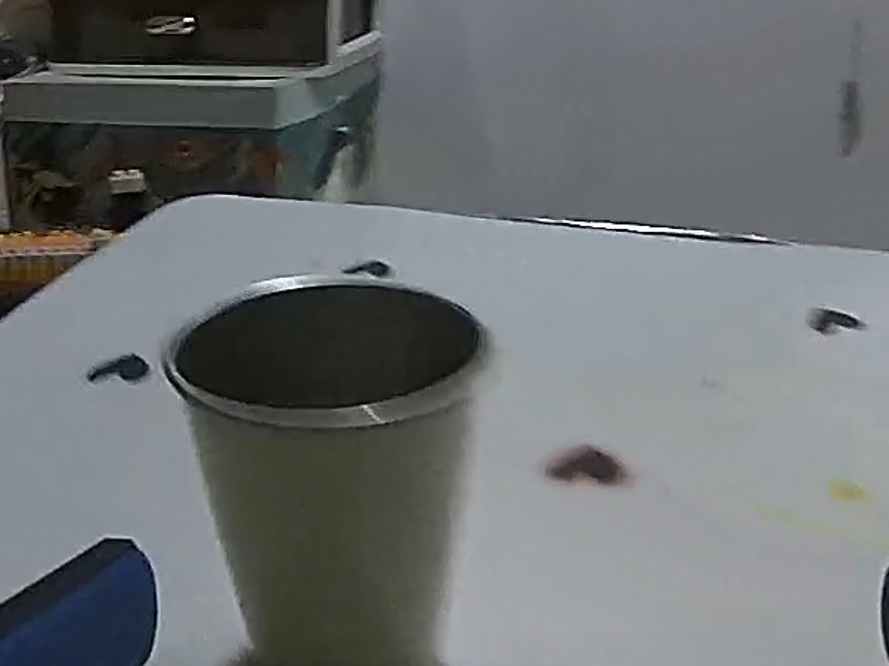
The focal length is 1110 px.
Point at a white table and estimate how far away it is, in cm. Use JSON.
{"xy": [817, 426], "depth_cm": 44.3}
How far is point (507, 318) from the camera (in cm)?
53.2
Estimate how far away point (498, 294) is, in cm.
56.4
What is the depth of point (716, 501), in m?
0.391
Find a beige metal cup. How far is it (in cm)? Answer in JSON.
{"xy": [325, 489], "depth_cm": 24.7}
